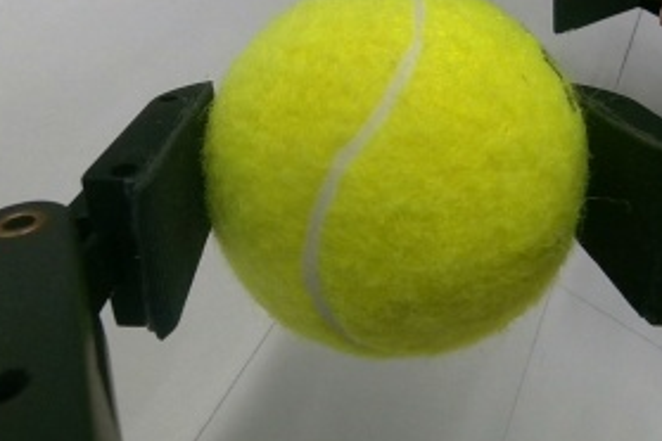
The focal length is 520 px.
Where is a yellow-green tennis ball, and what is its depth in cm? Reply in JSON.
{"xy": [397, 162], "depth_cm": 7.4}
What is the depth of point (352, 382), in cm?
18.4
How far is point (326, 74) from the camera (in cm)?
7.8
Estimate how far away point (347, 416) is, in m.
0.178
